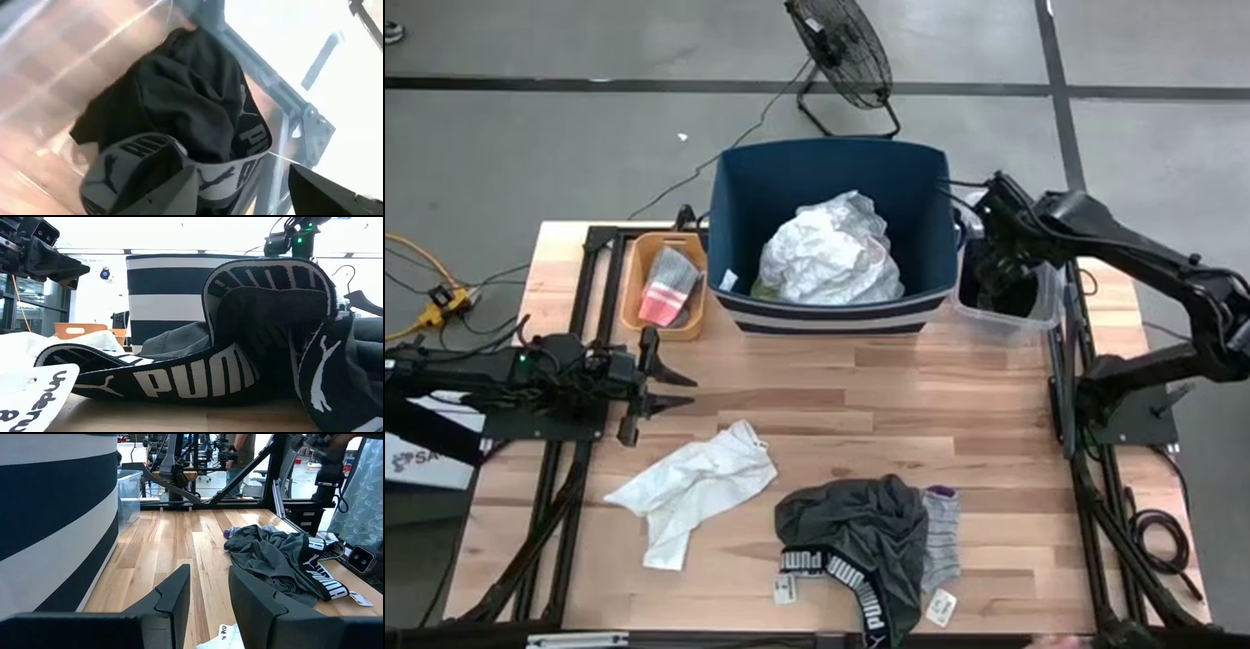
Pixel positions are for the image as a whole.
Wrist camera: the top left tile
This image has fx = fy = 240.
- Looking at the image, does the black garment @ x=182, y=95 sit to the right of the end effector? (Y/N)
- N.
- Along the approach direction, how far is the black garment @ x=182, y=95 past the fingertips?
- Around 8.6 centimetres to go.
